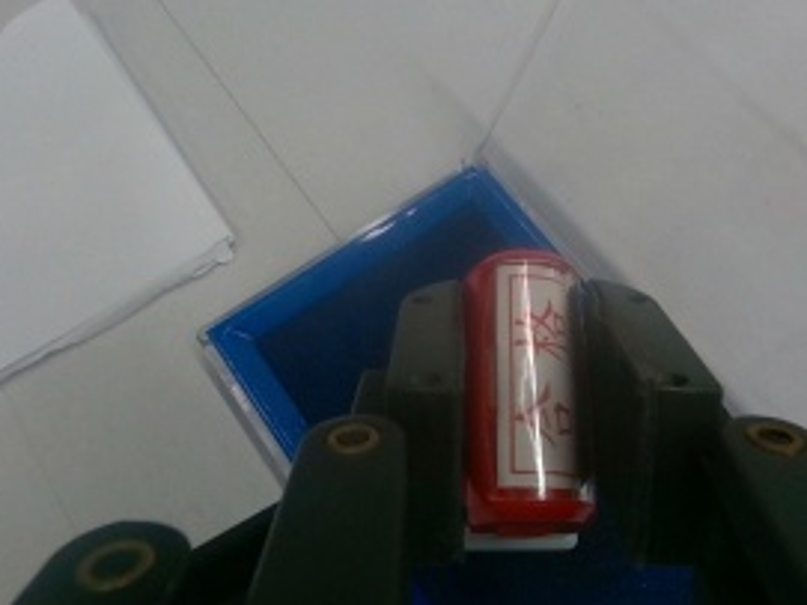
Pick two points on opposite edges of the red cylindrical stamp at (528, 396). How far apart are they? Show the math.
Physical span ~ 4.1 cm
Edges: (526, 251), (530, 534)
Apparent span = sqrt((530 - 526)**2 + (534 - 251)**2) = 283 px
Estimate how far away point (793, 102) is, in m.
0.210
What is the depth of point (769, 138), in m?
0.203
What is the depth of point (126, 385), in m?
0.163
